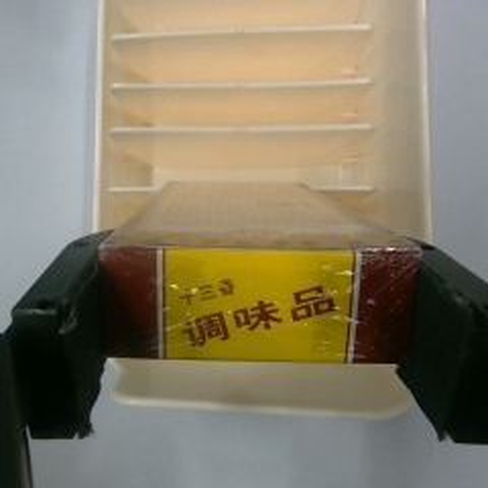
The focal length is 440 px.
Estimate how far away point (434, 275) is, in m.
0.072
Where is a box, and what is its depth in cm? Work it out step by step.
Pixel: (253, 275)
Edge pixels: (102, 269), (413, 274)
Apparent span = √((413 - 102)² + (274 - 269)²) = 311 px
Physical span ≈ 5.2 cm
Depth = focal length · physical span / apparent span = 440 · 5.2 / 311 = 7.4 cm
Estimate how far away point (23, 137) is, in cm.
27.8
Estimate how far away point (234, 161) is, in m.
0.247
